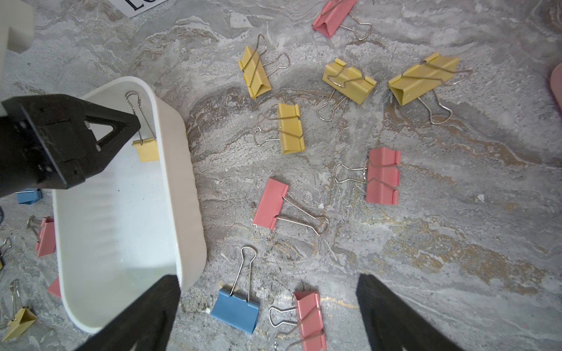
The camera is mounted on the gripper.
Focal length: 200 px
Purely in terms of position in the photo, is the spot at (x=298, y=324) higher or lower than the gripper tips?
Lower.

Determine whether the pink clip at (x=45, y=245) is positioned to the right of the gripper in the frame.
No.

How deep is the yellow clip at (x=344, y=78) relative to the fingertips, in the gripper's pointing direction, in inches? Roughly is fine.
6

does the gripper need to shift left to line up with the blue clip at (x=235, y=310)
Yes.

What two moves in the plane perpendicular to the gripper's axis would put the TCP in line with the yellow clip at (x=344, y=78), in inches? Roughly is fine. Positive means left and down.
-3, -3

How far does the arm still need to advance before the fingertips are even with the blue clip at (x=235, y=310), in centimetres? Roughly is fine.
7

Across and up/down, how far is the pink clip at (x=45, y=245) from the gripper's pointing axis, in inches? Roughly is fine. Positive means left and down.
14, 6

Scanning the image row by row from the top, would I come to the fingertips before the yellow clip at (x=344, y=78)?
No.

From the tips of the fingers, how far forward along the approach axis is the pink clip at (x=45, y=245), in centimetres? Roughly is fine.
16

